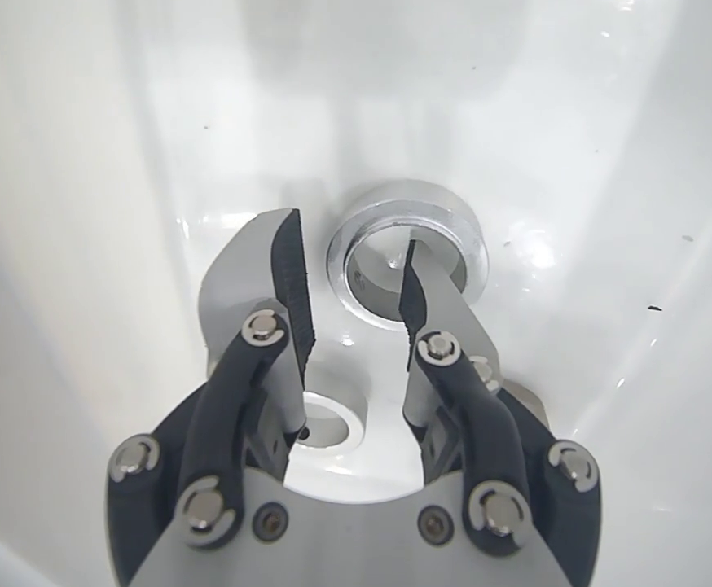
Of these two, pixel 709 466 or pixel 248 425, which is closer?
pixel 248 425

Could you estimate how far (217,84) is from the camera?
10.5cm

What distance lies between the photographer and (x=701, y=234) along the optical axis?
0.376 feet

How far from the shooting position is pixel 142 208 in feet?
0.445

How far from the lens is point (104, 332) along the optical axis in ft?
0.604

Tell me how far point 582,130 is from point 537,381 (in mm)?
103

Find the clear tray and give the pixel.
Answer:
[49,59]

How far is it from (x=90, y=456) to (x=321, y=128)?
257mm

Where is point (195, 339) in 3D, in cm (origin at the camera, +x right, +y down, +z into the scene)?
(-7.3, 2.1, 17.7)

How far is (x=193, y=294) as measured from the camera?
6.27 inches

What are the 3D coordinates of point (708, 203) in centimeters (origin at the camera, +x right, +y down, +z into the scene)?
(10.4, -2.6, 10.8)

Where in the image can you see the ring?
(450, 210)

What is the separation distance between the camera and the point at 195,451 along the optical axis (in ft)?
0.230

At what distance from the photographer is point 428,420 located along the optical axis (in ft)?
0.281

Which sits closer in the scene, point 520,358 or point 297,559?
point 297,559

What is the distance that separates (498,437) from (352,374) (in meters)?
0.107

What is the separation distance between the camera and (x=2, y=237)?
6.08 inches

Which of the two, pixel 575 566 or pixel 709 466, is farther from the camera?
pixel 709 466

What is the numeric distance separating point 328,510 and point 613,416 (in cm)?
15.9
